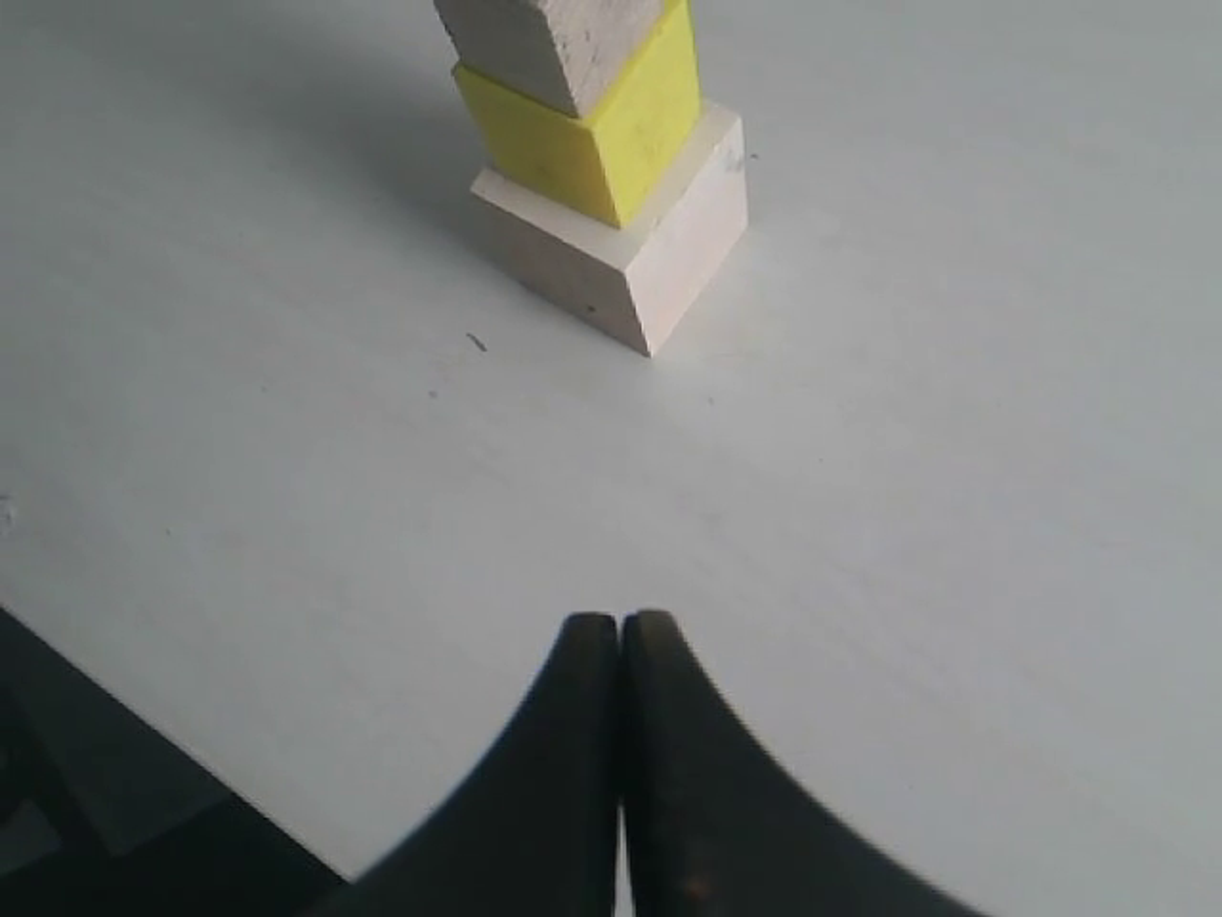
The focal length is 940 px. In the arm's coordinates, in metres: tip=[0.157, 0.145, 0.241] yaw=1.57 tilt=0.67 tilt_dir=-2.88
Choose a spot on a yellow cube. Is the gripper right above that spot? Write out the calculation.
Yellow cube: at (596, 163)
Going straight down, the gripper lands at: (732, 700)
Offset right in the picture ~ -0.035 m
Offset up in the picture ~ 0.175 m
Picture right, in the arm's axes = (cos(yaw), sin(yaw)) = (cos(1.57), sin(1.57)) = (0.001, 1.000)
Picture up, in the arm's axes = (-sin(yaw), cos(yaw)) = (-1.000, 0.001)
Move = offset right * picture right + offset up * picture up = -0.035 * (0.001, 1.000) + 0.175 * (-1.000, 0.001) = (-0.175, -0.035) m
Goal = tip + move = (0.157, 0.145) + (-0.175, -0.035) = (-0.018, 0.110) m
Length of the move = sqrt((-0.175)**2 + (-0.035)**2) = 0.178 m
Lined up (within 0.02 m)? 0.178 >= 0.02, so no
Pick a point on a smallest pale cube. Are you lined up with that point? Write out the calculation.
Smallest pale cube: at (631, 277)
Going straight down, the gripper lands at: (732, 700)
Offset right in the picture ~ -0.030 m
Offset up in the picture ~ 0.155 m
Picture right, in the arm's axes = (cos(yaw), sin(yaw)) = (cos(1.57), sin(1.57)) = (0.001, 1.000)
Picture up, in the arm's axes = (-sin(yaw), cos(yaw)) = (-1.000, 0.001)
Move = offset right * picture right + offset up * picture up = -0.030 * (0.001, 1.000) + 0.155 * (-1.000, 0.001) = (-0.155, -0.030) m
Goal = tip + move = (0.157, 0.145) + (-0.155, -0.030) = (0.002, 0.115) m
Length of the move = sqrt((-0.155)**2 + (-0.030)**2) = 0.158 m
Lined up (within 0.02 m)? 0.158 >= 0.02, so no
